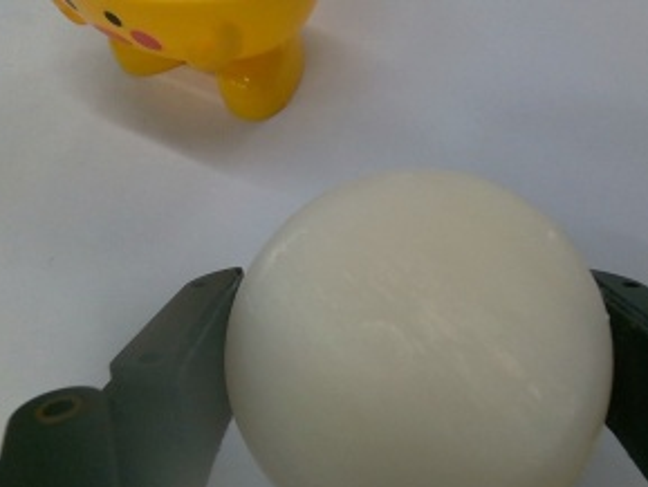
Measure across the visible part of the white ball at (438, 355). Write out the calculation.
Real span ≈ 6.2 cm
Edges: (227, 355), (611, 355)
Span in pixels = 611 - 227 = 384 px
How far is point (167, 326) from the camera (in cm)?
7.7
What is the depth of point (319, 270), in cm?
7.7
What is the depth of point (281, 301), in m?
0.077
